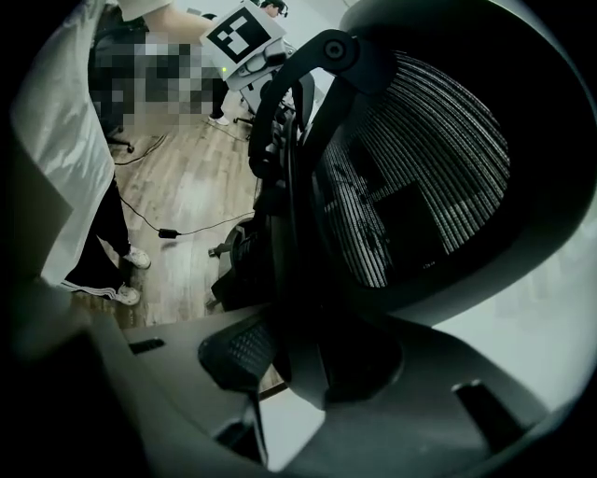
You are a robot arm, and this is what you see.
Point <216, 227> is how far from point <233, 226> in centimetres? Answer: 14.0 centimeters
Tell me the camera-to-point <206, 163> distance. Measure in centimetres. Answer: 112.5 centimeters
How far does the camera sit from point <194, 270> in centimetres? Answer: 80.9 centimeters
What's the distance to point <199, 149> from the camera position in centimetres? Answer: 111.4 centimeters
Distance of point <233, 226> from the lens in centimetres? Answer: 111.2 centimeters
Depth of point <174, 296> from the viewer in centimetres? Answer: 67.1 centimeters
